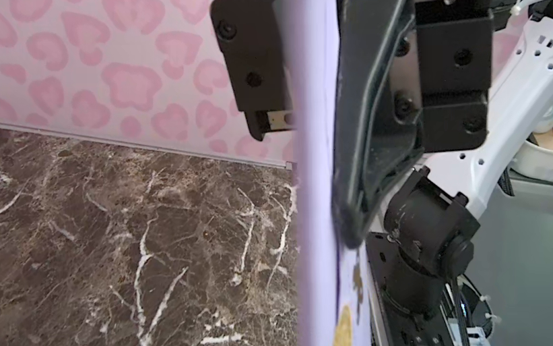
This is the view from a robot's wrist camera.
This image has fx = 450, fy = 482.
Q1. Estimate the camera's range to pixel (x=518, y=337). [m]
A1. 0.51 m

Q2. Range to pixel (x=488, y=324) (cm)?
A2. 52 cm

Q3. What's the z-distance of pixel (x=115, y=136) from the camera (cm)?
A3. 78 cm

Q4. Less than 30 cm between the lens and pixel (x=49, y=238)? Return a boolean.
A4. False

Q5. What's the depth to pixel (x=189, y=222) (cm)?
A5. 58 cm

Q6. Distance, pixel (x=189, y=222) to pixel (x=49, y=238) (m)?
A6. 0.15 m

